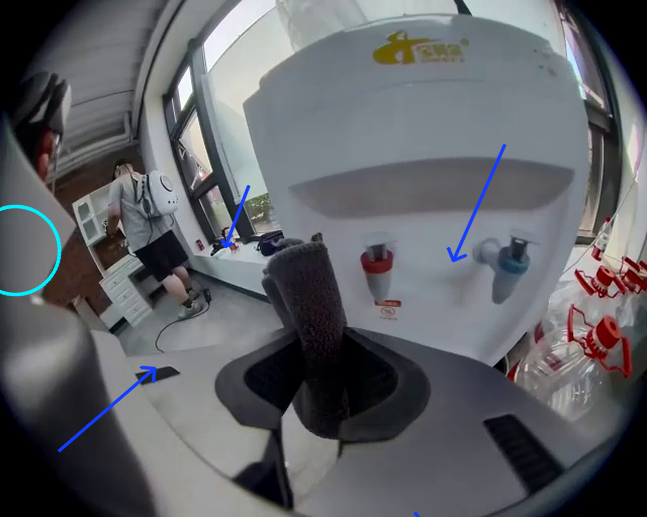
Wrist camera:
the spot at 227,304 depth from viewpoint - 125.3 centimeters
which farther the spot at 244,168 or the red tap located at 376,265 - the spot at 244,168
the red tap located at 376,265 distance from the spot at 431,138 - 9.4 centimeters
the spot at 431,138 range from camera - 6.8 centimeters
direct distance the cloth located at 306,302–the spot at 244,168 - 131.5 centimeters
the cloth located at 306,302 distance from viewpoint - 8.5 centimeters
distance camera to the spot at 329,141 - 9.4 centimeters
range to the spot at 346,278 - 18.3 centimeters
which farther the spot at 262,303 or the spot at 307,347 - the spot at 262,303
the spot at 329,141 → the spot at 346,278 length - 14.3 centimeters
